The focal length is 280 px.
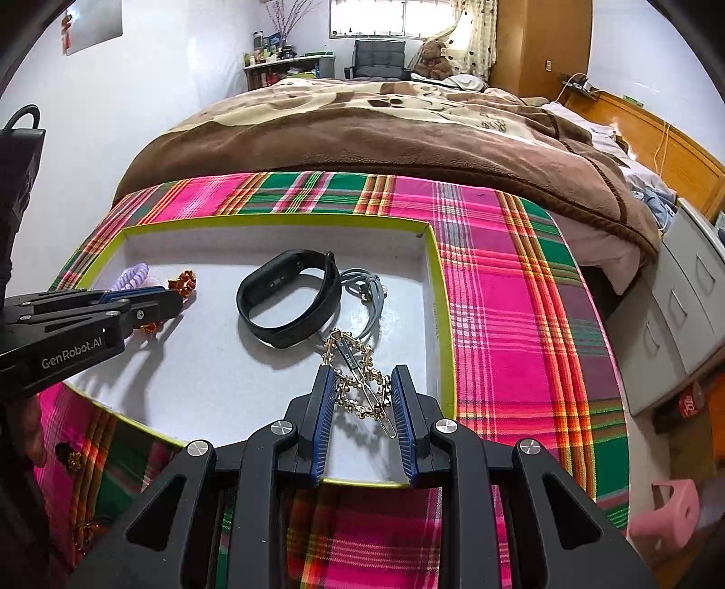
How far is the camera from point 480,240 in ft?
0.699

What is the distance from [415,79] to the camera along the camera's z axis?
169.3cm

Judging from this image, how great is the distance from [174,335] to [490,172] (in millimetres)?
595

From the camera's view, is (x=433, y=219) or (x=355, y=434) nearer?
(x=355, y=434)

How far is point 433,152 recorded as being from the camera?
511mm

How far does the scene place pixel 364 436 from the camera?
0.120 m

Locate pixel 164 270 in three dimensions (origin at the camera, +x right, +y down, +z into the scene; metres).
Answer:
(-0.166, -0.029, 0.194)

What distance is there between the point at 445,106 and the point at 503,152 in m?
0.405

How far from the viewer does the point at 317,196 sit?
0.254 meters

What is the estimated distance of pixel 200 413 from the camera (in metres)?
0.123

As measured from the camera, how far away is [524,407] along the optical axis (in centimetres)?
12.6

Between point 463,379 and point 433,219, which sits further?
point 433,219

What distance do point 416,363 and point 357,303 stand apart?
0.051 m

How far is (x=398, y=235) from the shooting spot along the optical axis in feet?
0.585

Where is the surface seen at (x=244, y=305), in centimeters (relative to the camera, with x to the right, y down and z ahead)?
(-6.7, 0.1, 15.3)

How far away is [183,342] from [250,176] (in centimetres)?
22.8

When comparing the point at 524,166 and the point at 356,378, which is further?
the point at 524,166

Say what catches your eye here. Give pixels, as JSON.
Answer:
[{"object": "black band", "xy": [290, 299]}, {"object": "gold chain clip", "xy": [358, 381]}]
